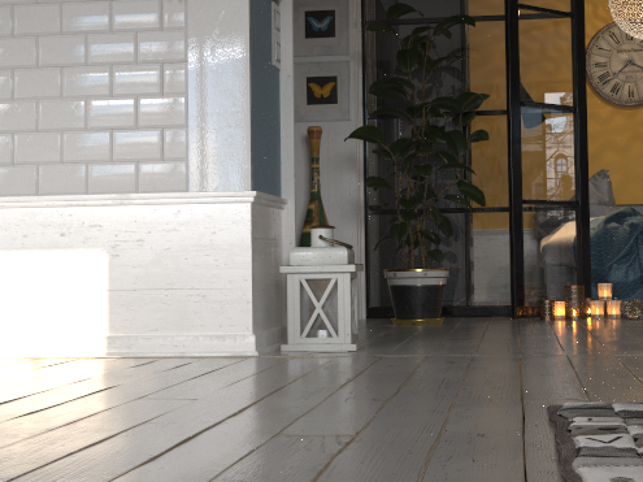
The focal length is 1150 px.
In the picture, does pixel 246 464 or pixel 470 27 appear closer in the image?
pixel 246 464

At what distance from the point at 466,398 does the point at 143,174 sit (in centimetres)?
191

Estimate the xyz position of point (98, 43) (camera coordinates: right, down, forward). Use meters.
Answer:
(-0.82, -0.73, 4.27)

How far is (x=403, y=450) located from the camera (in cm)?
201

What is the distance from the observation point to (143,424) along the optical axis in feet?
7.93

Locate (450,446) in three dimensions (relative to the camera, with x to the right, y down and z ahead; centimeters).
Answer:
(23, 36, 204)

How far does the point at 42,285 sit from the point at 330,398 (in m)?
1.85

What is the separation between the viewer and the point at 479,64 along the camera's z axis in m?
6.83

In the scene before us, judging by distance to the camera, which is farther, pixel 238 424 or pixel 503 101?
pixel 503 101

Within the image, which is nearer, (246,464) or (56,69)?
(246,464)

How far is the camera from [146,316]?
13.9ft

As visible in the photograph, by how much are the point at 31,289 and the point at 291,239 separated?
41.4 inches

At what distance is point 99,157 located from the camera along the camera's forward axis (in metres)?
4.26

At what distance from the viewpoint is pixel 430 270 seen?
19.9 ft

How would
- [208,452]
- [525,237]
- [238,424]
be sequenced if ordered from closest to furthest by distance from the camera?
[208,452] < [238,424] < [525,237]

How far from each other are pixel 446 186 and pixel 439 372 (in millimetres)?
3520

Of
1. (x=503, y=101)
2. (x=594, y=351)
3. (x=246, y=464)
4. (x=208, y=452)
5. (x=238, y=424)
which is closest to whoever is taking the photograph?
(x=246, y=464)

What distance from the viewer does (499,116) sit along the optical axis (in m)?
6.81

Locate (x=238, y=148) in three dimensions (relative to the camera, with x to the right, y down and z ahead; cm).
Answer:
(-30, -33, 417)

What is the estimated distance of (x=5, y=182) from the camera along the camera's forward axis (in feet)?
14.2

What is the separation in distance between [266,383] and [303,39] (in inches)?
158

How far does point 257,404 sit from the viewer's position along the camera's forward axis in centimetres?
274

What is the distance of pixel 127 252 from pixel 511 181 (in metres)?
2.74
